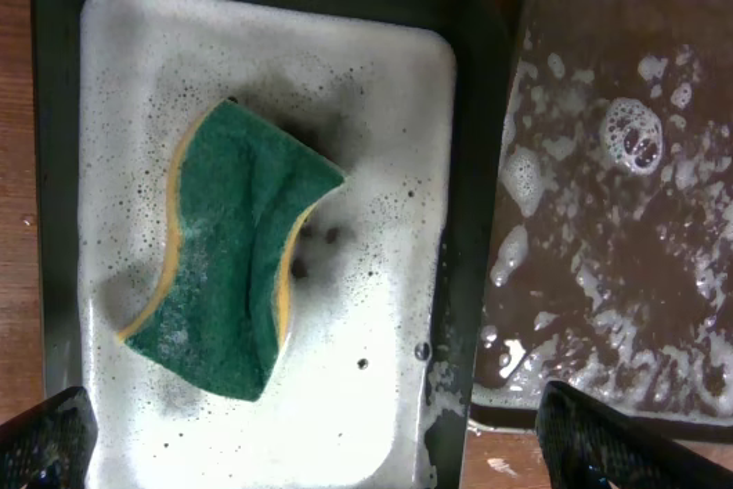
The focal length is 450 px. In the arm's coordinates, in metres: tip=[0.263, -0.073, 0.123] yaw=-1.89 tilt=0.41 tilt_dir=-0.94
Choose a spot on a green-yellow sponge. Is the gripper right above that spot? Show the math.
Green-yellow sponge: pixel (249, 179)
Where the gripper would land: (260, 300)
Offset right in the image ≈ -0.004 m
Offset up in the image ≈ 0.050 m
Image right, in the arm's axes = (cos(yaw), sin(yaw)) = (cos(-1.89), sin(-1.89)) = (-0.314, -0.949)
Image up, in the arm's axes = (-sin(yaw), cos(yaw)) = (0.949, -0.314)
Move = offset right × image right + offset up × image up = -0.004 × (-0.314, -0.949) + 0.050 × (0.949, -0.314) = (0.049, -0.012) m
Goal = tip + move = (0.263, -0.073) + (0.049, -0.012) = (0.312, -0.085) m
Distance to move = √(0.049² + (-0.012)²) = 0.050 m
Lined up (within 0.02 m)? 0.050 ≥ 0.02, so no
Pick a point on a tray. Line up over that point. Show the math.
Tray: pixel (350, 431)
Where the gripper would land: (260, 300)
Offset right in the image ≈ 0.051 m
Offset up in the image ≈ -0.081 m
Image right, in the arm's axes = (cos(yaw), sin(yaw)) = (cos(-1.89), sin(-1.89)) = (-0.314, -0.949)
Image up, in the arm's axes = (-sin(yaw), cos(yaw)) = (0.949, -0.314)
Move = offset right × image right + offset up × image up = 0.051 × (-0.314, -0.949) + (-0.081) × (0.949, -0.314) = (-0.093, -0.023) m
Goal = tip + move = (0.263, -0.073) + (-0.093, -0.023) = (0.170, -0.096) m
Distance to move = √((-0.093)² + (-0.023)²) = 0.096 m
Lined up before moving (within 0.02 m)? 0.096 ≥ 0.02, so no
